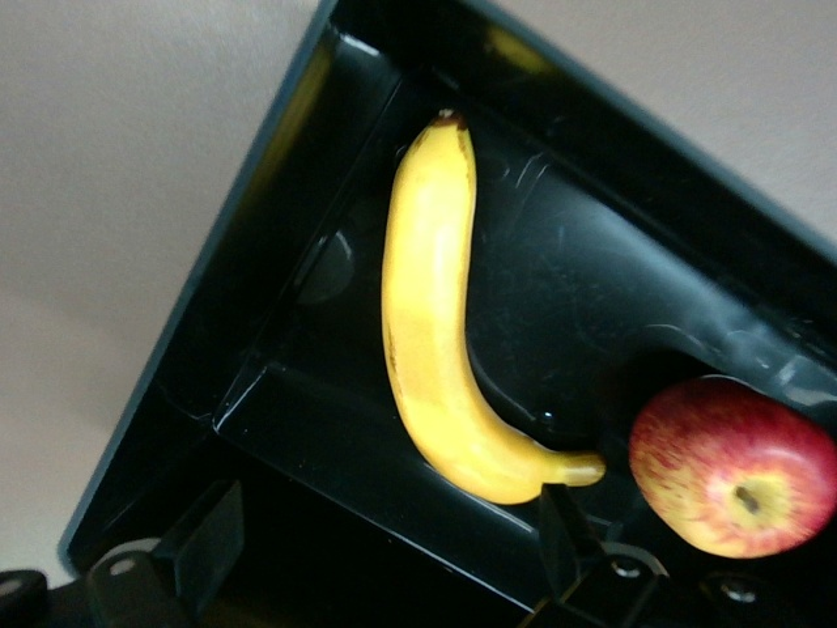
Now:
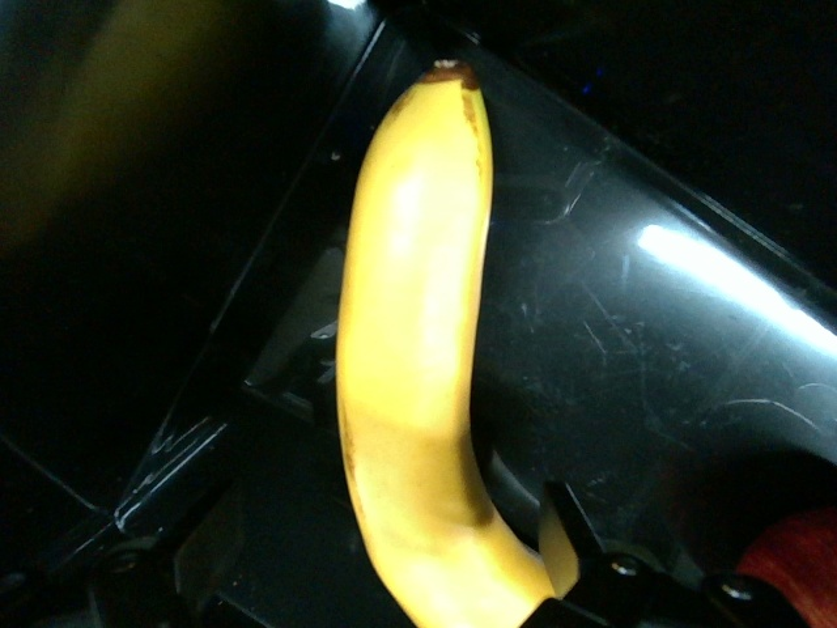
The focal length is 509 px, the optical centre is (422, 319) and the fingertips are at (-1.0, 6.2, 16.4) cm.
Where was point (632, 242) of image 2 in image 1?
[565, 218]
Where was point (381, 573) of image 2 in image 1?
[411, 431]
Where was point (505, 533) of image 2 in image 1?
[488, 409]
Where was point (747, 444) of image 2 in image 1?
[640, 347]
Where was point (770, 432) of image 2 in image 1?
[654, 338]
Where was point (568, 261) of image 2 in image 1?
[524, 231]
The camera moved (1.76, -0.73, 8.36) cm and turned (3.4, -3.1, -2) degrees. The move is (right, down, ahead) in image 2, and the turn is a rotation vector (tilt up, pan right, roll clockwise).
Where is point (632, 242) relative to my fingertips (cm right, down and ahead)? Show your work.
Match in image 1: (565, 218)
Lens distortion: small
Without the rotation = (565, 218) rotated by (-3.4, 3.1, 2) degrees = (597, 253)
Shift in x = 597 - 632 = -35 px
Pixels from centre = 597 - 422 = 175 px
Depth = (focal length * move right - pixels from centre * move ahead) / shift = (509 * 1.76 - 175 * 8.36) / (-35) = (895.84 - 1463) / (-35) = -567.16 / (-35) = 16.2 cm
Right of the camera = (x - centre x) * depth / focal length = (632 - 422) * 16.2 / 509 = 6.7 cm
Down from the camera = (y - centre y) * depth / focal length = (242 - 319) * 16.2 / 509 = -2.5 cm
From the fingertips = (right, down, depth) - fingertips = (6.7, -2.5, 16.2) - (-1.0, 6.2, 16.4) = (7.7, -8.7, -0.2) cm
Would the fingertips close on that exact spot? no
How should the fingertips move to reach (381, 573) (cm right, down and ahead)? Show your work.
Match in image 1: (411, 431)
Lens distortion: small
Without the rotation = (411, 431) rotated by (-3.4, 3.1, 2) degrees = (434, 463)
Shift in y = 463 - 573 = -110 px
Pixels from centre = 463 - 319 = 144 px
Depth = (focal length * move down - pixels from centre * move ahead) / shift = (509 * (-0.73) - 144 * 8.36) / (-110) = (-371.57 - 1203.84) / (-110) = -1575.41 / (-110) = 14.3 cm
Right of the camera = (x - centre x) * depth / focal length = (381 - 422) * 14.3 / 509 = -1.2 cm
Down from the camera = (y - centre y) * depth / focal length = (573 - 319) * 14.3 / 509 = 7.1 cm
From the fingertips = (right, down, depth) - fingertips = (-1.2, 7.1, 14.3) - (-1.0, 6.2, 16.4) = (-0.2, 0.9, -2.1) cm
Would the fingertips close on that exact spot? yes
